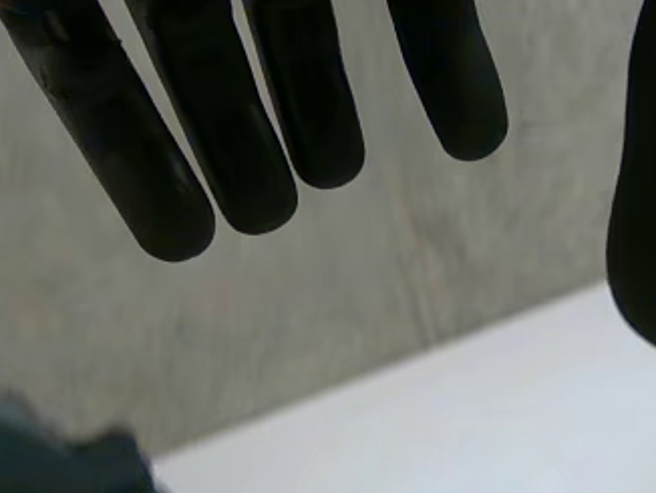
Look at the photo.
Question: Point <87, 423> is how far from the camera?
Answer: About 26.2 in

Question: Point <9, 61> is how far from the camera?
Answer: About 23.5 in

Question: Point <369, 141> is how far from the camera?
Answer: About 26.7 in

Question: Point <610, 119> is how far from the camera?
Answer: About 28.8 in

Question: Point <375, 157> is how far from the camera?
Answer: About 26.9 in

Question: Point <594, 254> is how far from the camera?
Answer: About 29.8 in

